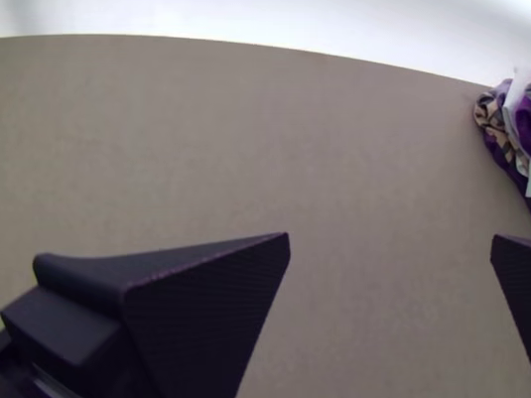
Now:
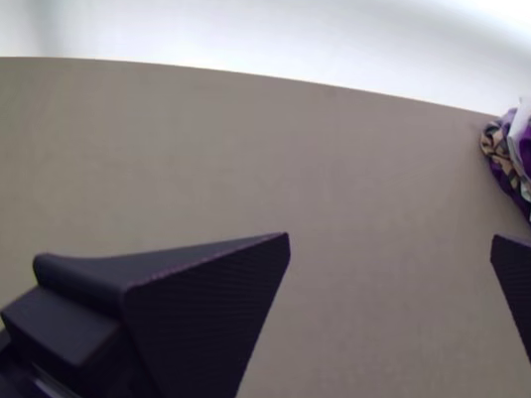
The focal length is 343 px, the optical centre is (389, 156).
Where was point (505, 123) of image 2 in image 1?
[500, 93]
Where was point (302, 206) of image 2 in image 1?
[288, 181]
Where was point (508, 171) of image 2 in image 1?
[503, 143]
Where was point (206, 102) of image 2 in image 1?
[186, 73]
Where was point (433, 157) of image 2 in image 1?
[426, 128]
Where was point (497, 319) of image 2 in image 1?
[493, 297]
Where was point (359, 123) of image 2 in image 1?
[348, 92]
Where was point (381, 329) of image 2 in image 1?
[373, 310]
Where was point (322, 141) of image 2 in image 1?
[308, 111]
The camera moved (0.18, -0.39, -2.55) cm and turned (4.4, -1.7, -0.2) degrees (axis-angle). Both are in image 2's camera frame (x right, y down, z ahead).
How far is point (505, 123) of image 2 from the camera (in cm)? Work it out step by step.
Match in image 1: (500, 93)
Lens distortion: too large to triangulate
Estimated depth ~ 59.0 cm
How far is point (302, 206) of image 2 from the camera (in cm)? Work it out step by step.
Match in image 1: (288, 181)
Lens distortion: small
With the camera's turn undone = (288, 181) rotated by (-4.4, 1.7, 0.2) degrees = (298, 207)
Shift in x = 298 - 302 = -4 px, too small to triangulate
Estimated depth ~ 39.2 cm
